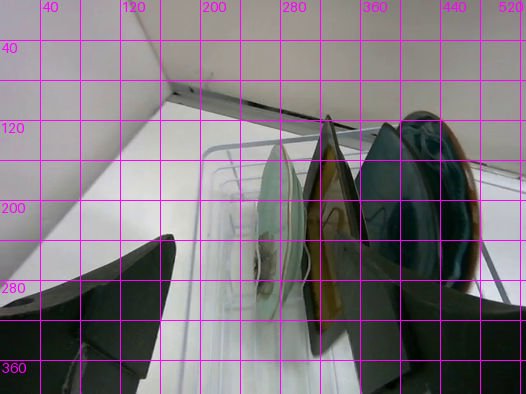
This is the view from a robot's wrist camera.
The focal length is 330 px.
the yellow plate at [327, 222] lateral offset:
Right 7.1 centimeters
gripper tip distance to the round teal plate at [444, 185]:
19.3 centimeters
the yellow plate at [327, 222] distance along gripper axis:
11.6 centimeters
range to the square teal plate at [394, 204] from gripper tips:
20.7 centimeters
